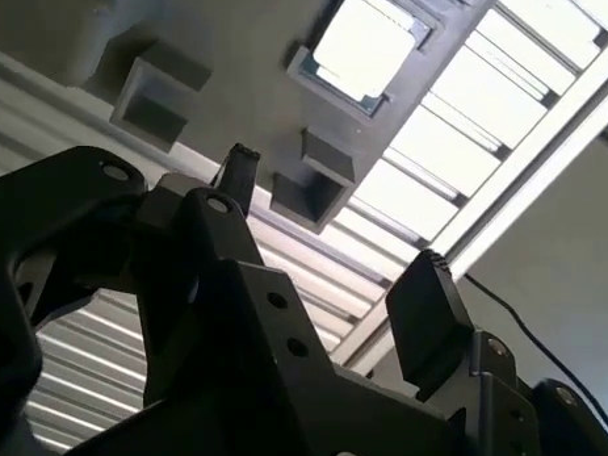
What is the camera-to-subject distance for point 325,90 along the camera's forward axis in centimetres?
28.1

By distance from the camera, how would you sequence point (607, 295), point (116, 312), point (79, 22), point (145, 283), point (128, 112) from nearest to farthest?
point (145, 283) → point (79, 22) → point (128, 112) → point (116, 312) → point (607, 295)

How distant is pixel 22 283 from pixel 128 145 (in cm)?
25.6

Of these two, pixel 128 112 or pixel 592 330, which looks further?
pixel 592 330

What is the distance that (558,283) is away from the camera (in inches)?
54.62

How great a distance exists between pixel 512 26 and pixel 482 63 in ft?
0.078

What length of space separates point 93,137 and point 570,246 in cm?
130.5

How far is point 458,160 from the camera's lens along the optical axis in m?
0.321

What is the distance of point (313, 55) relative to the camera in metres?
0.272

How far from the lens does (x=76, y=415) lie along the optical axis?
442 mm

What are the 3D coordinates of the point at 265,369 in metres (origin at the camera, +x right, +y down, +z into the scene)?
(-0.005, 0.020, 0.072)

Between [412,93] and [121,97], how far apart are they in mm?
155

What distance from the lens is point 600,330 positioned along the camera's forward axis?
147.7cm

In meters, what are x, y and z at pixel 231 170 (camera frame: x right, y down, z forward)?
(-0.018, -0.015, 0.133)

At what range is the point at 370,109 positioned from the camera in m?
0.288

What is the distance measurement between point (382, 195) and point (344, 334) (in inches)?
4.74

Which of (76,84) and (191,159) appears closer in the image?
(76,84)

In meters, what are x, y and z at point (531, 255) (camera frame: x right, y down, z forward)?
(0.598, 0.073, 1.344)

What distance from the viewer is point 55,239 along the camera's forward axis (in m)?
0.084

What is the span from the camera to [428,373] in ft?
0.402

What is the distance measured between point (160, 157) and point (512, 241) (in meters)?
1.186

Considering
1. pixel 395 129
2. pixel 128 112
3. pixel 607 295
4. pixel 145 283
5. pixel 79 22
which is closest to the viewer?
pixel 145 283
